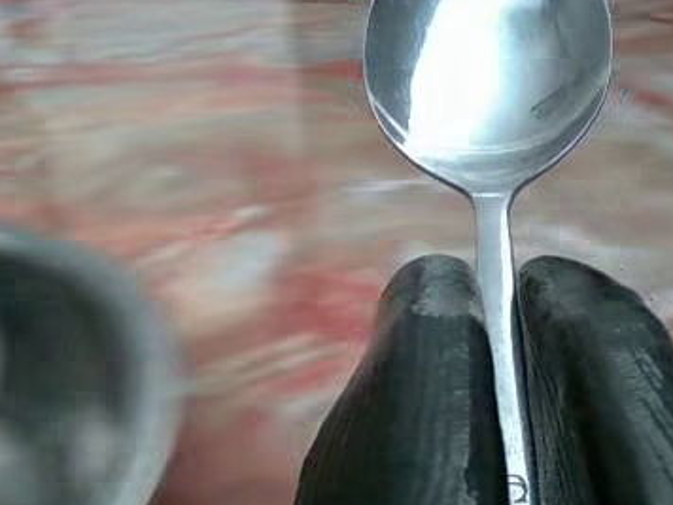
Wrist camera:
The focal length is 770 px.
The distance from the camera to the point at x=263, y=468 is 0.181 meters.
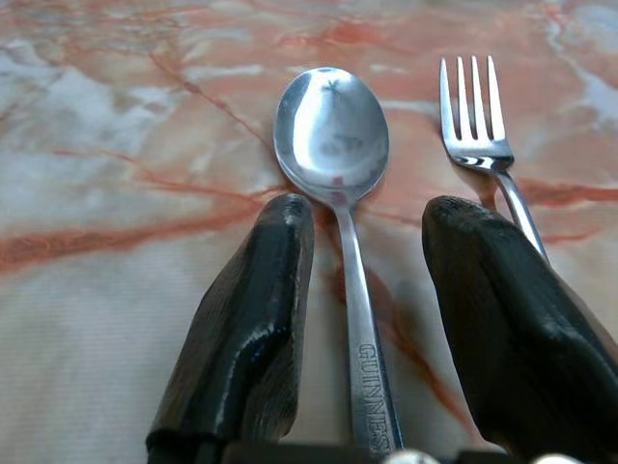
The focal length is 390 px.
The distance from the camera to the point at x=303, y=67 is 0.184 meters.
